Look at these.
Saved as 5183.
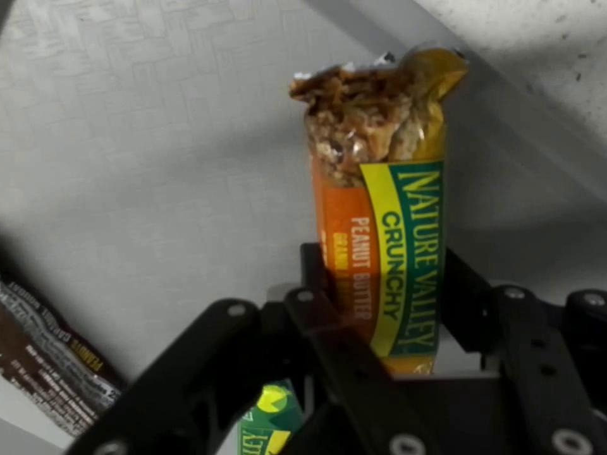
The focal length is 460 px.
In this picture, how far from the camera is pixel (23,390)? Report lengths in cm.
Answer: 20.1 cm
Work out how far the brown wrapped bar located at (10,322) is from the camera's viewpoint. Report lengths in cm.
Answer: 19.5 cm
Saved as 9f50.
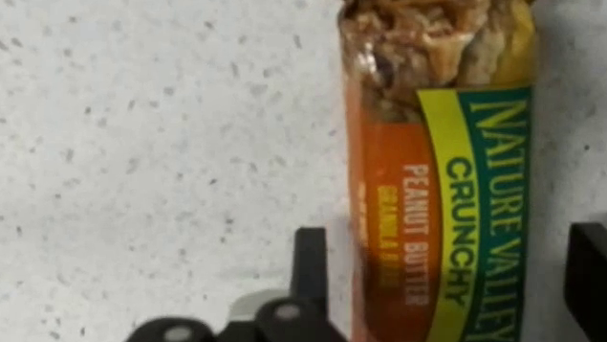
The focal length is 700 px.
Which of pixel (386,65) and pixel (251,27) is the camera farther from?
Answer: Pixel (251,27)
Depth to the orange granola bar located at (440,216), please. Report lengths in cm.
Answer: 15.1 cm
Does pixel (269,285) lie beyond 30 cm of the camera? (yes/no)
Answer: No
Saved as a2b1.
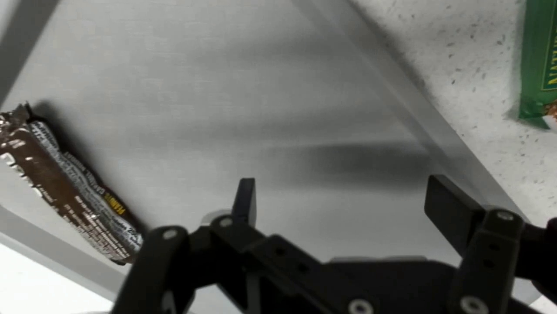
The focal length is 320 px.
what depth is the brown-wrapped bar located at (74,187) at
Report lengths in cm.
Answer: 20.6 cm
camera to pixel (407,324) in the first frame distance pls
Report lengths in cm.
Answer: 14.7 cm
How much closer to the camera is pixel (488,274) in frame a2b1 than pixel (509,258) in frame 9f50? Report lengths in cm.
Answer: 7.6 cm
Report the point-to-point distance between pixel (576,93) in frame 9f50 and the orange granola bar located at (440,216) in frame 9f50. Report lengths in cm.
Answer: 4.8 cm
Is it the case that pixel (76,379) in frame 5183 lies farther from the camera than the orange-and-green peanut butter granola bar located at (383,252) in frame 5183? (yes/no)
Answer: Yes
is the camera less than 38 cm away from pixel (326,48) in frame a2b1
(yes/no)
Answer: Yes
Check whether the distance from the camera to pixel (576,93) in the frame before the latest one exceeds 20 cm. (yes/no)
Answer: No
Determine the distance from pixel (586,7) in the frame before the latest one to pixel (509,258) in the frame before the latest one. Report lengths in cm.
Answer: 6.0 cm
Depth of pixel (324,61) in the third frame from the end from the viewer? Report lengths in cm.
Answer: 17.4 cm
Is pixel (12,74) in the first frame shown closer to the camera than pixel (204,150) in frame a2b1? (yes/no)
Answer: Yes
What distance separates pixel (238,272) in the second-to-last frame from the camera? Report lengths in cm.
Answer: 19.0 cm
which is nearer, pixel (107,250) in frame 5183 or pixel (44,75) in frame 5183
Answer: Pixel (44,75) in frame 5183
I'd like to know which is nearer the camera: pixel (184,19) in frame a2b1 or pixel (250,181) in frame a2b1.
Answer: Pixel (250,181) in frame a2b1
